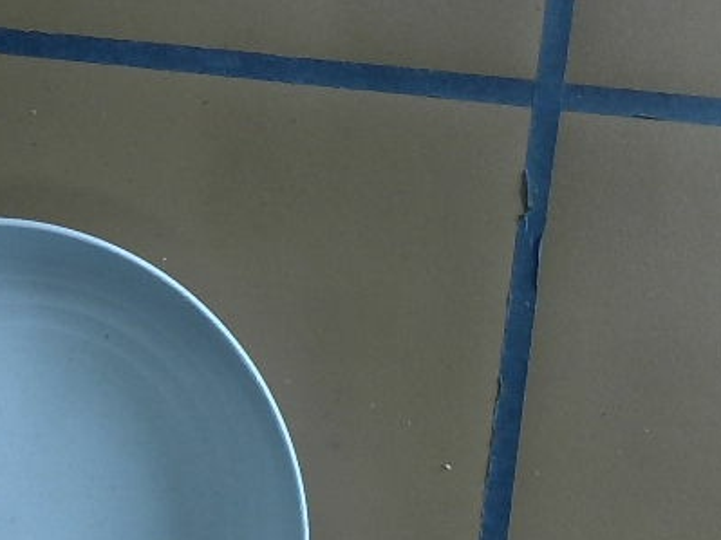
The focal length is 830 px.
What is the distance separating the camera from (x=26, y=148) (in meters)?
0.315

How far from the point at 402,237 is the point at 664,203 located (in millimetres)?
97

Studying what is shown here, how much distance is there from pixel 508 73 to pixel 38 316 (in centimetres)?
19.7

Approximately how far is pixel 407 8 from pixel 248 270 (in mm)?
115

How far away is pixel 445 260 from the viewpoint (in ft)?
1.027

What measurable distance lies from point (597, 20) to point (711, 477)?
6.84 inches

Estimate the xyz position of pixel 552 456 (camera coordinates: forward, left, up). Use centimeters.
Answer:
(31.4, -7.1, -6.9)

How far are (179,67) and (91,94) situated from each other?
36 millimetres

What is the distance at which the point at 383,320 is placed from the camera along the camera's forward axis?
314mm

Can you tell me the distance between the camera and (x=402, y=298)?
31.4 cm

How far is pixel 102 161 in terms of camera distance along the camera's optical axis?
31.5cm

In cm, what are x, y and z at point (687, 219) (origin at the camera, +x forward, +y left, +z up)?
(31.1, -12.0, 1.9)

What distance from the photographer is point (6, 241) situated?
0.295m

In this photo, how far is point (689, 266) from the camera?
12.27 inches

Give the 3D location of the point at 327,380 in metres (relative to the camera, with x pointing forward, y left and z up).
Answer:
(0.315, 0.012, -0.042)

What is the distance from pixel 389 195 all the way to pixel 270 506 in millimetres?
122

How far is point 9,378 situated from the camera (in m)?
0.308

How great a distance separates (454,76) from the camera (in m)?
0.312
